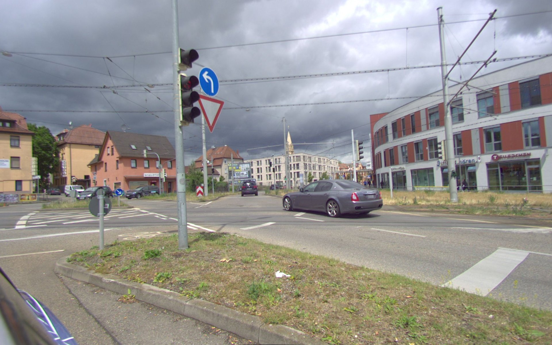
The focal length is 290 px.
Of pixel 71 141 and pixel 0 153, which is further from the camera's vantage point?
pixel 71 141

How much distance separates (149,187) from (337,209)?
146 feet

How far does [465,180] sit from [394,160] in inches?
551

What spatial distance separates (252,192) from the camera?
95.9 feet

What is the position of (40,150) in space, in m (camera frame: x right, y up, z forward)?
(-46.46, 4.10, 57.73)

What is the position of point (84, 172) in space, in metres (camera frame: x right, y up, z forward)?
(-41.44, -0.21, 63.44)

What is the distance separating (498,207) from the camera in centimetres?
1359

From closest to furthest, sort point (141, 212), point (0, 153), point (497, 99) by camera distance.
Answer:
point (141, 212) → point (497, 99) → point (0, 153)

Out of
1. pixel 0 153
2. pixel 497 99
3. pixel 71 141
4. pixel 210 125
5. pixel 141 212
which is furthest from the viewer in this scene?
pixel 71 141

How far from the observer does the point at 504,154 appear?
3027 centimetres

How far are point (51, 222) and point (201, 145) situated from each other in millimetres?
17102

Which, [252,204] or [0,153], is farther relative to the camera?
[0,153]

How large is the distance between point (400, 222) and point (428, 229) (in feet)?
4.77

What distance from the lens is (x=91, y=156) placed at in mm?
64855

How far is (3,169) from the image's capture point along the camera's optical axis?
34570 mm

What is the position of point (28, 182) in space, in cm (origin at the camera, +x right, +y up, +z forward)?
(-3081, -138, 3626)

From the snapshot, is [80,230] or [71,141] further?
[71,141]

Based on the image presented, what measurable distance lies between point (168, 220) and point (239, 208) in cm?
613

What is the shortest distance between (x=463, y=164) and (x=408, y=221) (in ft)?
98.3

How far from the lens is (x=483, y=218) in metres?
10.2

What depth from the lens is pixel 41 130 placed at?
221 ft

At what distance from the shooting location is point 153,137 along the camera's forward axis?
54.5 meters

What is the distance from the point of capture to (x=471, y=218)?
33.7 feet
